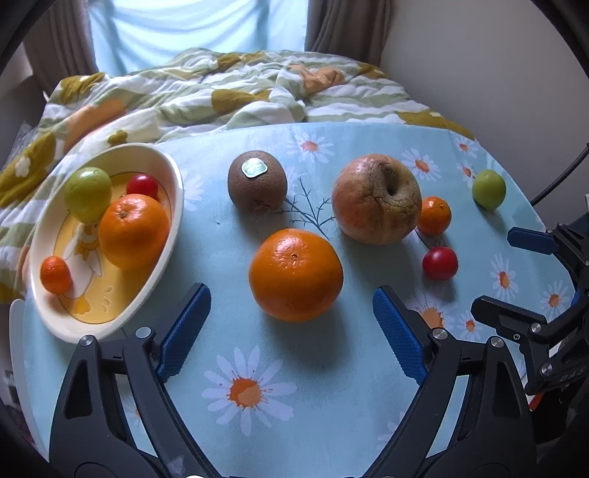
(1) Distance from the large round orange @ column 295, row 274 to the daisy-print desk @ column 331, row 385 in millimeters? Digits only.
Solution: 88
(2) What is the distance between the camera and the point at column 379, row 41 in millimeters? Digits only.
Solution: 919
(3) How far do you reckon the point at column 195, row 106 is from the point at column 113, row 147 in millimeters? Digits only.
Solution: 443
